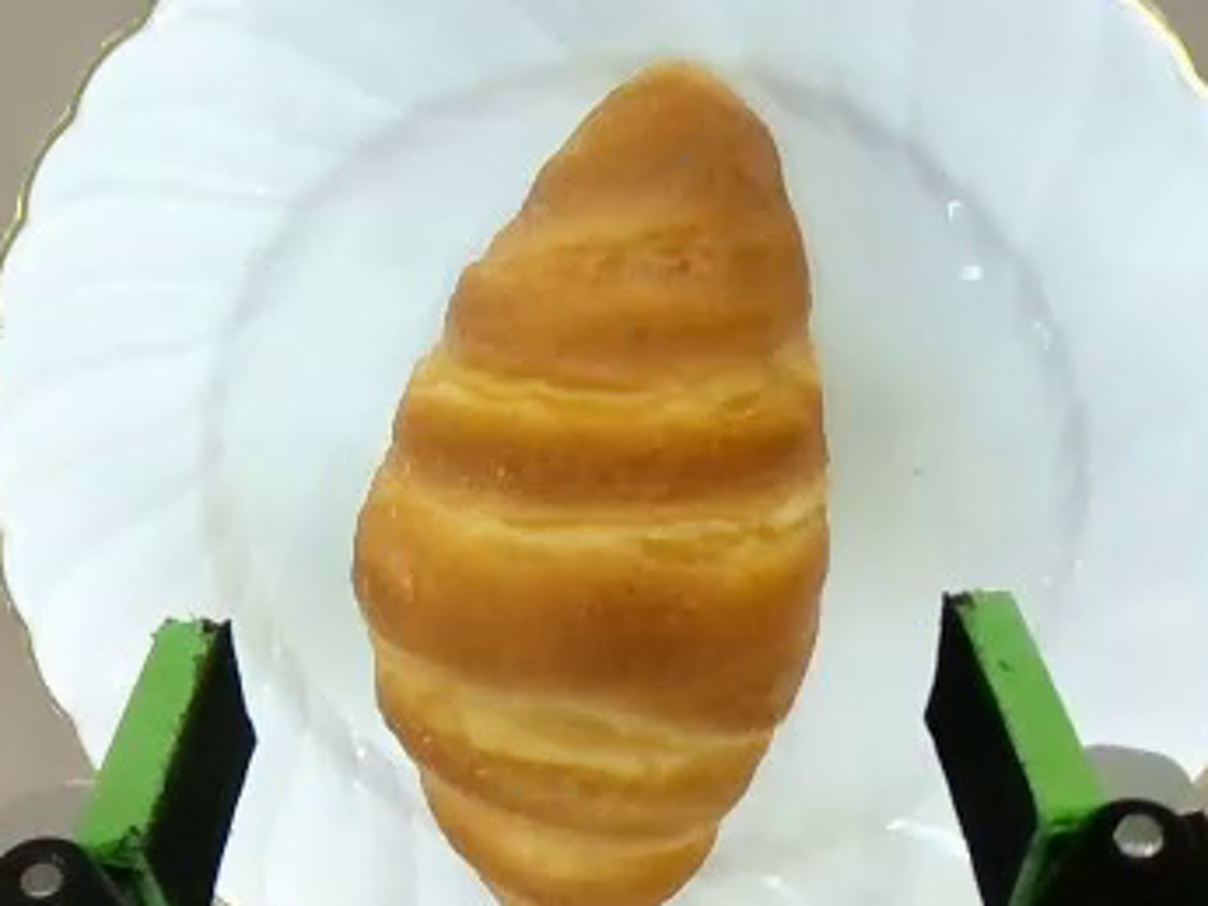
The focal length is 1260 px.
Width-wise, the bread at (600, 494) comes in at 65 mm.
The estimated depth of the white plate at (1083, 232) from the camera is 175 mm.
